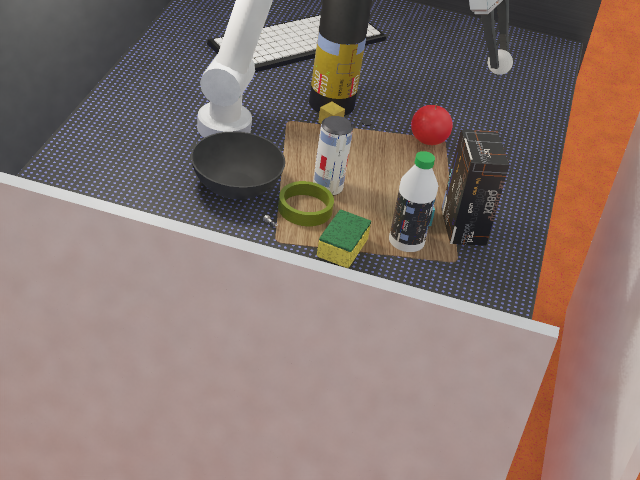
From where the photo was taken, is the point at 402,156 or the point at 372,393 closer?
the point at 372,393

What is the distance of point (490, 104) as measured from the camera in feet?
6.991

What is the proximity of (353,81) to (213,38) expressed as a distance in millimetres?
347

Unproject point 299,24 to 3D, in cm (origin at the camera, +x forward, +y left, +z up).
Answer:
(225.0, 4.3, 45.1)

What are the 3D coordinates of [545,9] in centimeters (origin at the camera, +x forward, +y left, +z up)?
(235.4, -49.3, 50.4)

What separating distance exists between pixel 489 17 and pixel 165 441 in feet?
2.677

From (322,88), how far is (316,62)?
4.9cm

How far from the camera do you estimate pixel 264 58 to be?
2.132 meters

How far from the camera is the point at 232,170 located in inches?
72.99

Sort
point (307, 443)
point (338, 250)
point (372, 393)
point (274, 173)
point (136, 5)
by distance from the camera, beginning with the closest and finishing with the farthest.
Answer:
1. point (372, 393)
2. point (307, 443)
3. point (338, 250)
4. point (274, 173)
5. point (136, 5)

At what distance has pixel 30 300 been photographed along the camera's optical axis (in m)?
1.530

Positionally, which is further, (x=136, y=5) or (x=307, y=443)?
(x=136, y=5)

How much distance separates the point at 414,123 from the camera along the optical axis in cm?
196.3

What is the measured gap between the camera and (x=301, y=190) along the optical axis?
1823 mm

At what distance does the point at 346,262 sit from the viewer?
5.545 feet

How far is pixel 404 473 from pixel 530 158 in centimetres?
72.7

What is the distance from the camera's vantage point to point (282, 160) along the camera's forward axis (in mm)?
1811
